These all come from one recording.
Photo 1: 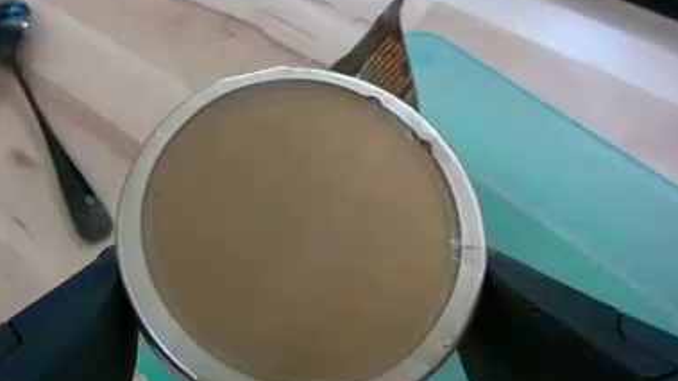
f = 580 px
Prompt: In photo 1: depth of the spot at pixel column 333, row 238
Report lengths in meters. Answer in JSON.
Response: {"answer_m": 0.091}

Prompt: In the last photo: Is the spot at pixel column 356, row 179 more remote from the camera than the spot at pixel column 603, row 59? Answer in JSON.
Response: {"answer": false}

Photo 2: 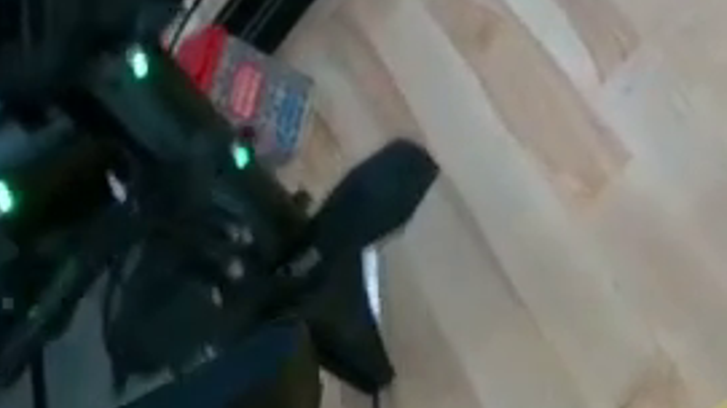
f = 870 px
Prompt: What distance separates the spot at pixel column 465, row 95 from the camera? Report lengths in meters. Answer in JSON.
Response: {"answer_m": 0.506}

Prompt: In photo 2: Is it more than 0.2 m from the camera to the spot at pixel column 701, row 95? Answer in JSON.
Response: {"answer": true}

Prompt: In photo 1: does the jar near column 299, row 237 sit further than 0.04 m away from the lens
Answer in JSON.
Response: {"answer": true}

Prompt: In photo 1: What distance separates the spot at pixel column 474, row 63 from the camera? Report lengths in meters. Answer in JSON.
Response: {"answer_m": 0.269}

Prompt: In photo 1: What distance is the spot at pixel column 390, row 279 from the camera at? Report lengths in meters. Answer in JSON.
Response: {"answer_m": 0.090}

